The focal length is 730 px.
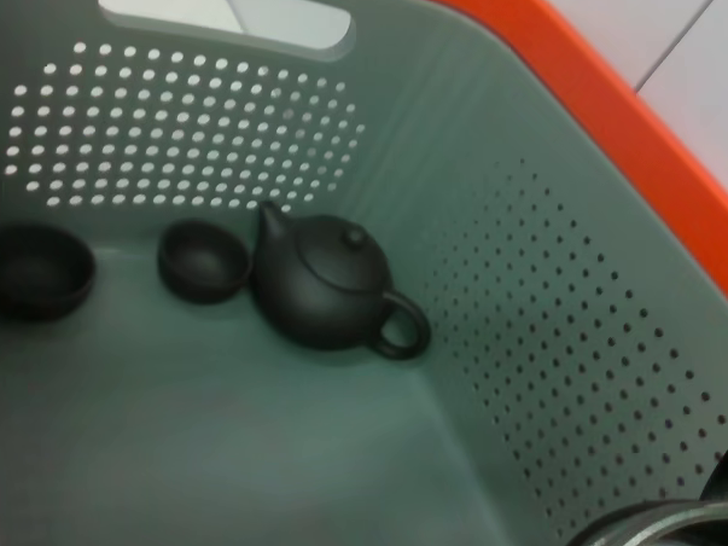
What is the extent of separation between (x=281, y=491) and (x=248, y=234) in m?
0.140

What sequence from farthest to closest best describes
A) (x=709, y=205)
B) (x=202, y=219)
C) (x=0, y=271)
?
(x=202, y=219) > (x=0, y=271) > (x=709, y=205)

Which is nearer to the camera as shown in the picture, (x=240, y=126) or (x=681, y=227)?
(x=681, y=227)

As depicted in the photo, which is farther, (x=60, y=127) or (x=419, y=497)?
(x=419, y=497)

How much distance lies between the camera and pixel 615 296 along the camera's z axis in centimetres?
31.1

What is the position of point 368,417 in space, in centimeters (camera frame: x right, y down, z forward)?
(0.2, 7.4, 37.2)

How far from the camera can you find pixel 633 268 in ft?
0.997

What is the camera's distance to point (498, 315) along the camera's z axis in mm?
365

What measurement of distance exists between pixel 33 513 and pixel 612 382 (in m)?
0.237

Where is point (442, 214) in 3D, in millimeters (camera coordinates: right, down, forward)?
(42, -31, 390)

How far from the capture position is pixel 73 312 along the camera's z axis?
1.105 feet

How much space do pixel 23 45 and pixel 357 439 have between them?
0.733 ft

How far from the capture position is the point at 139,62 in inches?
11.67

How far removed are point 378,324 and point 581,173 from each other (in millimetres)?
131

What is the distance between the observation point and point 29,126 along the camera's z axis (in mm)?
301

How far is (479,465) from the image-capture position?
0.376m

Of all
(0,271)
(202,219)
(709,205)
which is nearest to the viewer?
(709,205)

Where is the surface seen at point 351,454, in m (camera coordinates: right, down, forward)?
(-0.006, 0.088, 0.353)

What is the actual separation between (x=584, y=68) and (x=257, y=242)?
0.181 metres

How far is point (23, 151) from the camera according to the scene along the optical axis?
1.012 feet

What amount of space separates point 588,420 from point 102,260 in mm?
244

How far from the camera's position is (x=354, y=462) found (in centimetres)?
35.0
